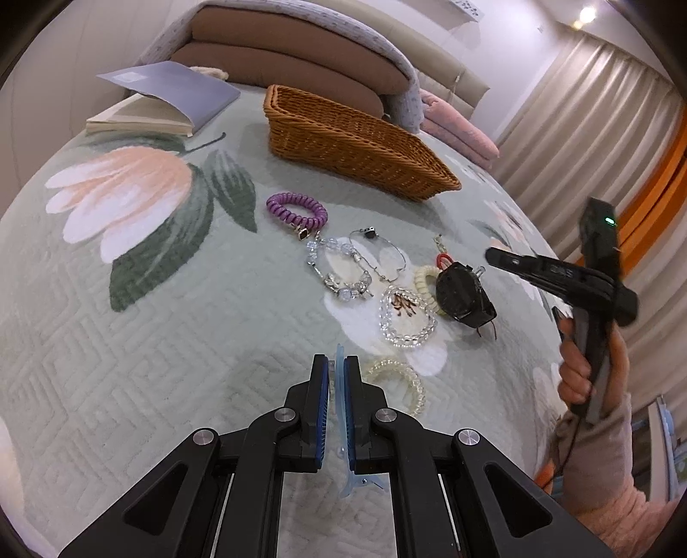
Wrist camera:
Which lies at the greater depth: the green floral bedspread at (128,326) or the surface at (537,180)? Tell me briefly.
The surface at (537,180), by depth.
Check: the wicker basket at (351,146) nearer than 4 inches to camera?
Nope
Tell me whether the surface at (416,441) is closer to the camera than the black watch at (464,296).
Yep
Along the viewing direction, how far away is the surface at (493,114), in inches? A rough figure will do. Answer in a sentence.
The surface at (493,114) sits about 67 inches away.
